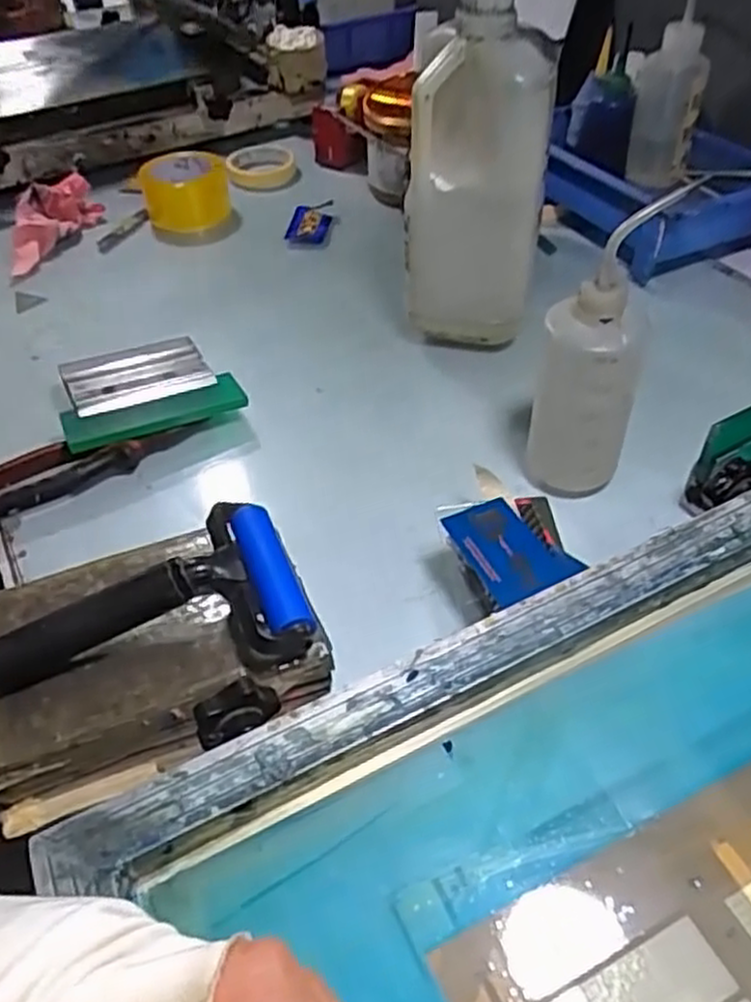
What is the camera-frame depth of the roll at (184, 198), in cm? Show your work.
Edges: (140, 189), (229, 189)
True size across the line of sight ≈ 11.3 cm
Apparent size = 229 - 140 = 89 px
Focal length ≈ 760 px
Distance = focal length · true size / apparent size = 760 · 11.3 / 89 = 96.5 cm
